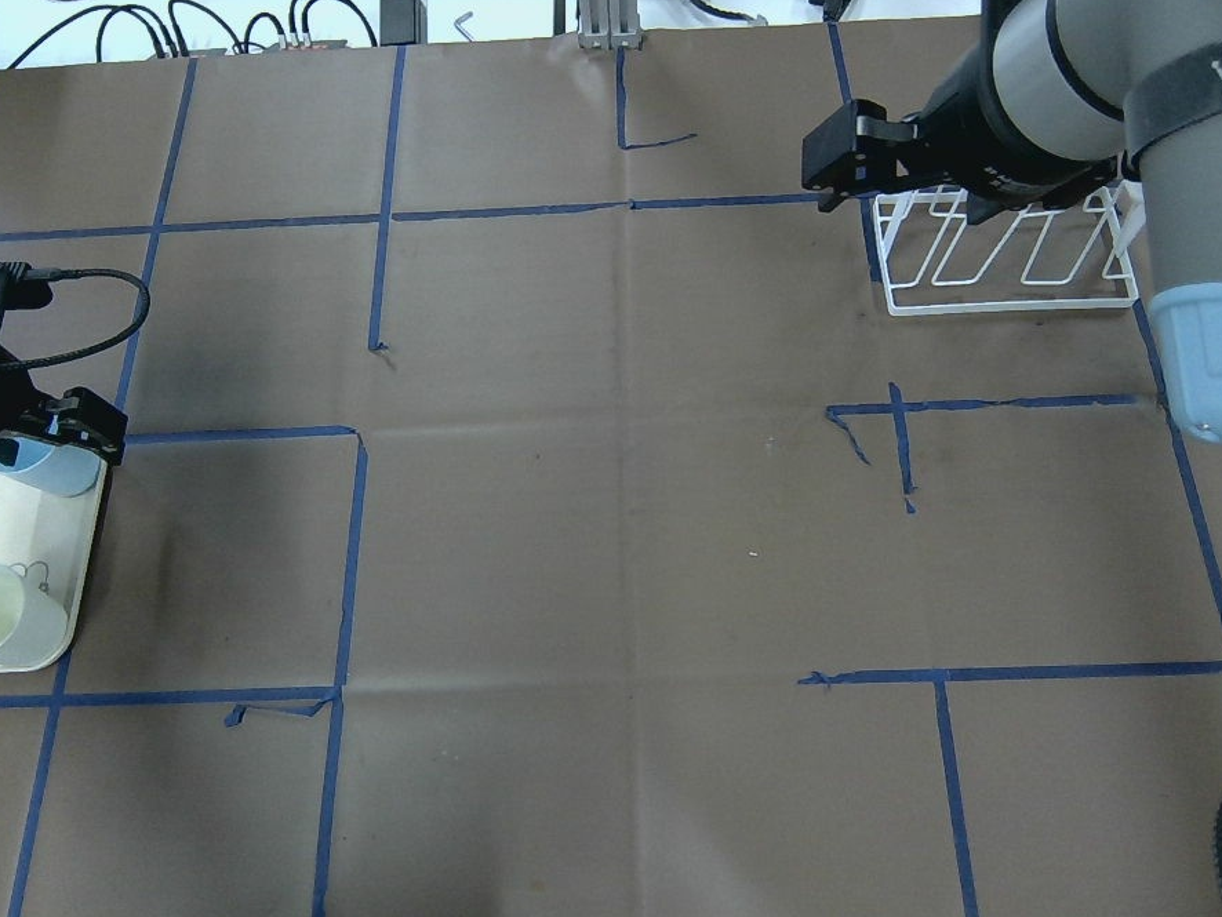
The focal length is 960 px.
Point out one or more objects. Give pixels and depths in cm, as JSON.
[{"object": "black power adapter", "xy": [404, 19], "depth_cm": 119.5}]
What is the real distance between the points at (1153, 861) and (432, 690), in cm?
56.6
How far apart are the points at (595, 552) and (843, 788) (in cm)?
27.3
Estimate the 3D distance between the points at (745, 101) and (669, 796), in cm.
70.5
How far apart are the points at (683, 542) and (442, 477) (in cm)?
22.5
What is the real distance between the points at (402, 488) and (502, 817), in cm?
29.5
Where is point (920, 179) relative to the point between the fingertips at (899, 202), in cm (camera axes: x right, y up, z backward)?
-1.6, -0.9, 8.6
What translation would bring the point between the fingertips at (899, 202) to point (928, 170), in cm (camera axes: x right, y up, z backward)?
-1.2, -0.5, 8.8
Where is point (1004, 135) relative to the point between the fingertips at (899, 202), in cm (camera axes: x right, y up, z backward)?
-0.5, -1.1, 16.2
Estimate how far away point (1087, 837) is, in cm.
72.3
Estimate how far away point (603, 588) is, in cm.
82.4
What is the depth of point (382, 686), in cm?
79.7
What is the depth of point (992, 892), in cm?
71.2
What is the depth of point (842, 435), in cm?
86.6
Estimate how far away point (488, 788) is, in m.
0.76
